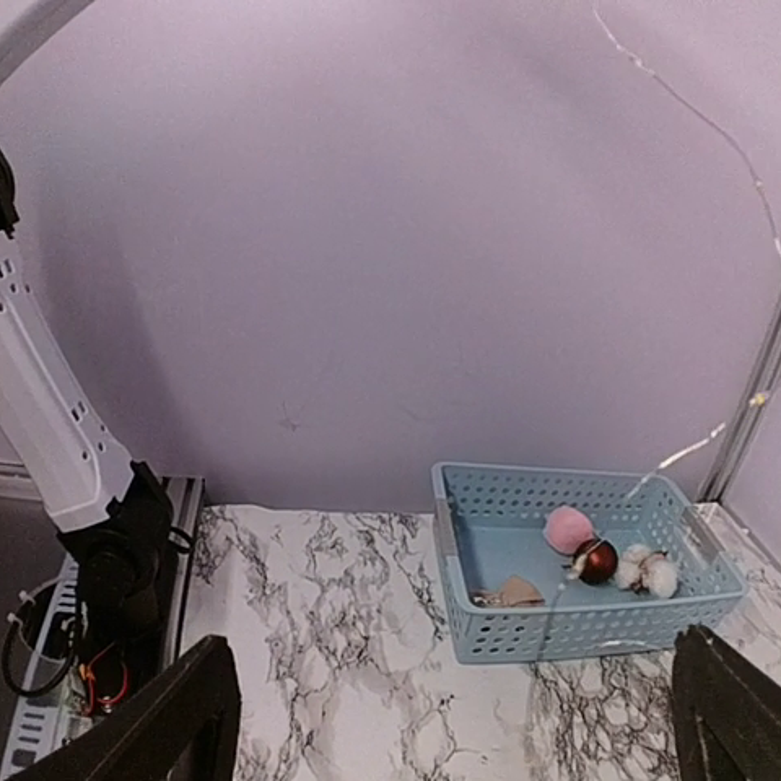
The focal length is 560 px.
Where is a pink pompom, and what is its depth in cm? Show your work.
Location: (568, 527)
Opposite edges: (548, 542), (583, 516)
Size in pixels = sqrt((583 - 548)**2 + (542 - 516)**2) = 44 px
Physical size ~ 4.8 cm
Depth = focal length * physical size / size in pixels = 560 * 4.8 / 44 = 61.1 cm
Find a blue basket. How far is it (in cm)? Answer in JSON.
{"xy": [492, 508], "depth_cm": 62.0}
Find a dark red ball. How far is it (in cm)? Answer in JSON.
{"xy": [601, 557], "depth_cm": 55.4}
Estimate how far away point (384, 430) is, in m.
0.638
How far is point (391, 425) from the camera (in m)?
0.637
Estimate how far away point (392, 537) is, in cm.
59.0
